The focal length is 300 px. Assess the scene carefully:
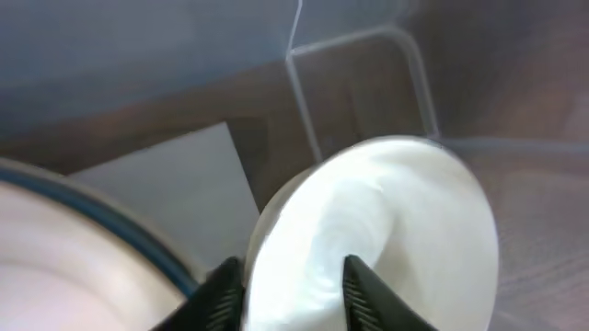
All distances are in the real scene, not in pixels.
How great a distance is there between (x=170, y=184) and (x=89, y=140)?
0.141 feet

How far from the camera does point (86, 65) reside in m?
0.141

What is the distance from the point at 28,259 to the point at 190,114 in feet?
0.304

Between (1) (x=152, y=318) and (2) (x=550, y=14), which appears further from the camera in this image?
(2) (x=550, y=14)

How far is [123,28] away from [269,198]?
0.364ft

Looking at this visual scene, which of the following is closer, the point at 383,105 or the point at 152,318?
the point at 152,318

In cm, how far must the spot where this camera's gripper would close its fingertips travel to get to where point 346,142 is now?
9.3

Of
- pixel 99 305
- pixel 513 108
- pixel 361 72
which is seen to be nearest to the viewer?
pixel 99 305

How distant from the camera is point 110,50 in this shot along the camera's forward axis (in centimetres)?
14.3

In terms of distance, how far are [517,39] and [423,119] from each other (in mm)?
84

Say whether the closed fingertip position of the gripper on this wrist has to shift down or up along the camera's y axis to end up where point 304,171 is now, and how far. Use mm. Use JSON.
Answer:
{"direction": "up", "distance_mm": 31}

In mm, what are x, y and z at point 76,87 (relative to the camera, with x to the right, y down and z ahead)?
(-105, -37, 141)

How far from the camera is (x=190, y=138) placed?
0.500 ft

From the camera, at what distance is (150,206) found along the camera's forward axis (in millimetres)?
151

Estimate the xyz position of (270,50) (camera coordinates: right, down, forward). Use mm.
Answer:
(-14, -62, 158)

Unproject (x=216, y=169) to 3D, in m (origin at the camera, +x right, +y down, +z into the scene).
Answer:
(-0.041, 0.002, 0.156)

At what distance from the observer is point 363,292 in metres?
0.070

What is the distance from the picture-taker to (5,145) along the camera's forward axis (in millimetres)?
137

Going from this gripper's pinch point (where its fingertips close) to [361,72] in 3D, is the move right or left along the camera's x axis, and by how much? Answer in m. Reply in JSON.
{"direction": "right", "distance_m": 0.038}

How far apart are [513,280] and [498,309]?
22 millimetres

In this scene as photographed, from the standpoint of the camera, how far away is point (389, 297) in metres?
0.067

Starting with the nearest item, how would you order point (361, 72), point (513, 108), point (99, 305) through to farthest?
point (99, 305), point (361, 72), point (513, 108)

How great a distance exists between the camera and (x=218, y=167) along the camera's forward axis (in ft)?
0.513

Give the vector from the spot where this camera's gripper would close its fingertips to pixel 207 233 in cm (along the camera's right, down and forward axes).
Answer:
(-4.6, 0.2, 6.3)

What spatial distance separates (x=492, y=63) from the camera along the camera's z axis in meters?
0.187

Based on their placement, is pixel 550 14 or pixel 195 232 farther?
pixel 550 14

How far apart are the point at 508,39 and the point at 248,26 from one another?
164 millimetres
